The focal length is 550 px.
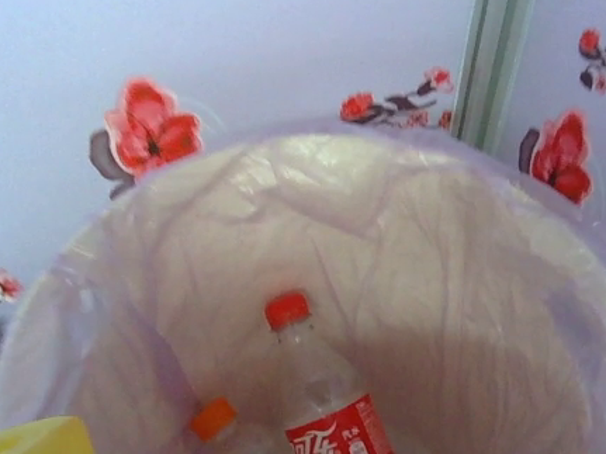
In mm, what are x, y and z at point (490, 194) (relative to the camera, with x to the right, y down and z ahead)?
(97, -17, 277)

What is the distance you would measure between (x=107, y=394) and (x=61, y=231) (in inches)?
9.71

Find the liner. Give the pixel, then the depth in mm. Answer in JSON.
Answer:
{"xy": [508, 308], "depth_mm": 291}

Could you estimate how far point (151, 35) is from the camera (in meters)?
0.395

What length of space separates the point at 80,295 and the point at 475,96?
13.87 inches

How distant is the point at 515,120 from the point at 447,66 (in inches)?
2.91

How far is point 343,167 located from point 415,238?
6.0 cm

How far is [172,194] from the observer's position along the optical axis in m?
0.299

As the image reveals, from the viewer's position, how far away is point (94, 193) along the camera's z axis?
0.474 m

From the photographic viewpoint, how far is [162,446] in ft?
1.088

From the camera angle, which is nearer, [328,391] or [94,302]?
[94,302]

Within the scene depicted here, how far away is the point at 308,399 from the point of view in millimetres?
359

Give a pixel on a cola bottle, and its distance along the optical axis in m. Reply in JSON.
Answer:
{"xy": [331, 427], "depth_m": 0.346}

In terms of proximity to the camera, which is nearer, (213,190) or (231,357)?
(213,190)

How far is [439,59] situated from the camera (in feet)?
1.494

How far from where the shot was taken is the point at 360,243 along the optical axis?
341 mm

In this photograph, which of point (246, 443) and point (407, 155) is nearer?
point (407, 155)

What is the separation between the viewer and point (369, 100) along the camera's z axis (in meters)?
0.469

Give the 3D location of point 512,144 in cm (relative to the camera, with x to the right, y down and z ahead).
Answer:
(18.4, -7.3, 46.4)
